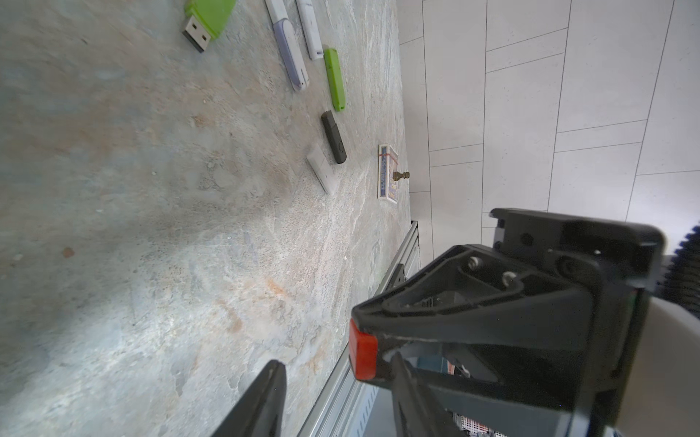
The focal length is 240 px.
The green usb drive located at (329,53): nearer than 13 cm to the end effector's fingertips?
nope
The small printed box located at (387,192): nearer than 20 cm to the end effector's fingertips?
nope
